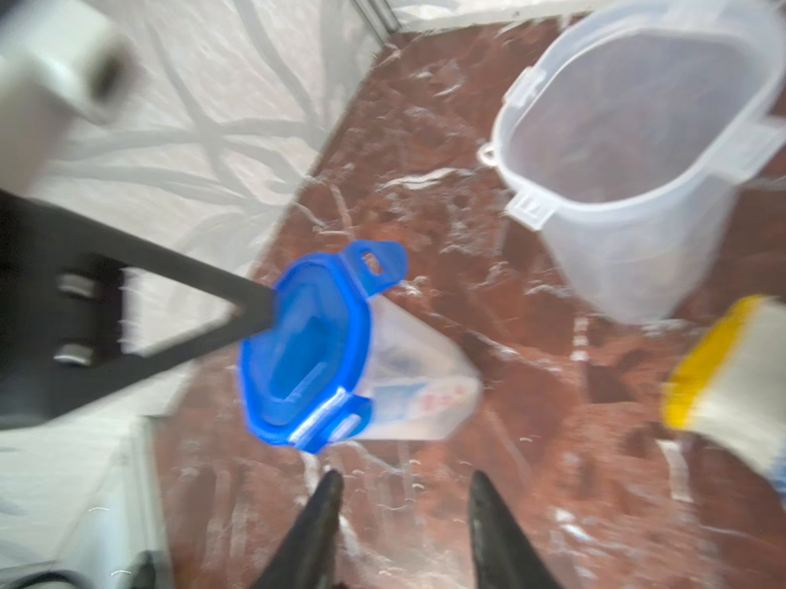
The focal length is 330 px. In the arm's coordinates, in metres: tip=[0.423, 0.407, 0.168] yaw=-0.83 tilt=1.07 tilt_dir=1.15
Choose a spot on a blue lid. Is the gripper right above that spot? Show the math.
Blue lid: pixel (302, 363)
Going straight down, the gripper lands at: (551, 480)
Error right in the picture ≈ -0.061 m
Error up in the picture ≈ 0.045 m
Picture right, in the arm's axes = (cos(yaw), sin(yaw)) = (cos(-0.83), sin(-0.83)) = (0.675, -0.738)
Picture up, in the arm's axes = (-sin(yaw), cos(yaw)) = (0.738, 0.675)
Move = error right * picture right + error up * picture up = -0.061 * (0.675, -0.738) + 0.045 * (0.738, 0.675) = (-0.008, 0.075) m
Goal = tip + move = (0.423, 0.407) + (-0.008, 0.075) = (0.415, 0.482) m
Distance to move = sqrt((-0.008)^2 + 0.075^2) = 0.075 m
Lined up (within 0.02 m)? 0.075 >= 0.02, so no
